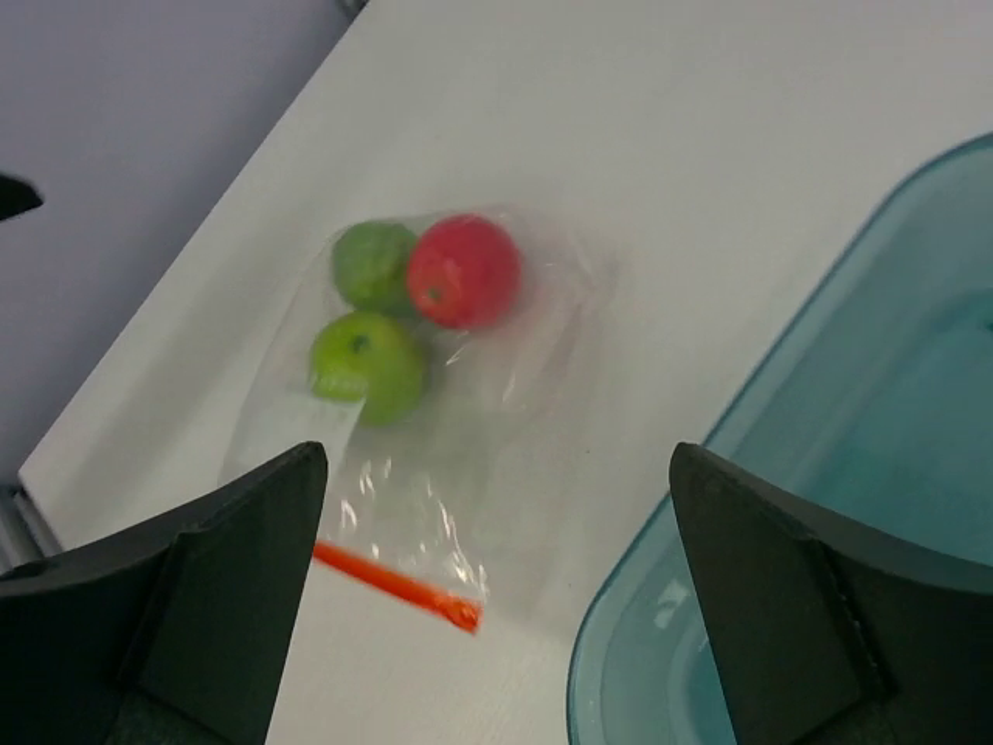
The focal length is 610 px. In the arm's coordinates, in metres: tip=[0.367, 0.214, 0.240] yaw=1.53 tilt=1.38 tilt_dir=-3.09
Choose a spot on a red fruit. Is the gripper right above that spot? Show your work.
Red fruit: pixel (463, 267)
Going straight down, the gripper lands at: (638, 564)
Error right in the image ~ -0.097 m
Error up in the image ~ 0.200 m
Image right, in the arm's axes = (cos(yaw), sin(yaw)) = (cos(1.53), sin(1.53)) = (0.041, 0.999)
Image up, in the arm's axes = (-sin(yaw), cos(yaw)) = (-0.999, 0.041)
Move = error right * image right + error up * image up = -0.097 * (0.041, 0.999) + 0.200 * (-0.999, 0.041) = (-0.204, -0.089) m
Target = tip + move = (0.367, 0.214) + (-0.204, -0.089) = (0.163, 0.125) m
Distance to move = sqrt((-0.204)**2 + (-0.089)**2) = 0.223 m
Lined up (within 0.02 m)? 0.223 >= 0.02, so no
